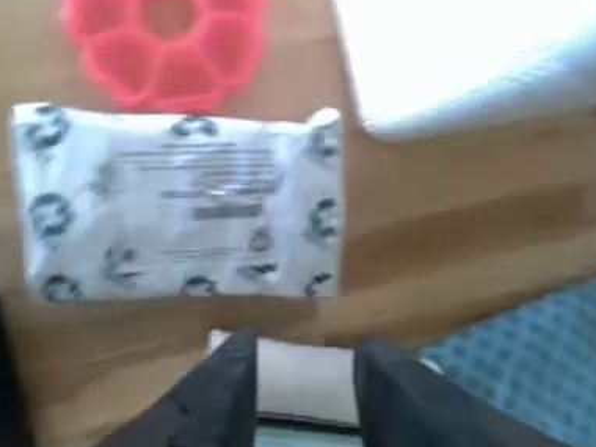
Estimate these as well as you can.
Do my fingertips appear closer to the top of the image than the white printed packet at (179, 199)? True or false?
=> False.
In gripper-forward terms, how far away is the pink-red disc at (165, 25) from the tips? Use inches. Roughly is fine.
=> 10 inches along the approach axis.
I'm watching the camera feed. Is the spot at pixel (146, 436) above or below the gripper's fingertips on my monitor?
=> In the photo, the spot at pixel (146, 436) is below the gripper's fingertips.
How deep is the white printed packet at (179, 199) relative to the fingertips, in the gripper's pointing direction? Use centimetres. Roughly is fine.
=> Estimated 19 centimetres.
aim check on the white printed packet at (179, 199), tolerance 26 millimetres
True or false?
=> False.
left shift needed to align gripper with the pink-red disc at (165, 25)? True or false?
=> True.
